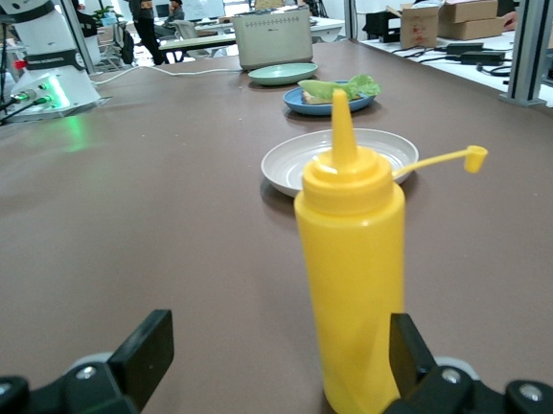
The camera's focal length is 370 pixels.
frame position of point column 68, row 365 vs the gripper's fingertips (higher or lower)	lower
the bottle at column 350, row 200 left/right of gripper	right
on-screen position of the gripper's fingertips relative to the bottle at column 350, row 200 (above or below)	below
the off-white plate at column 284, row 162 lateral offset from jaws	left: 2.1 centimetres
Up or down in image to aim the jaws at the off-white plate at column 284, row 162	up
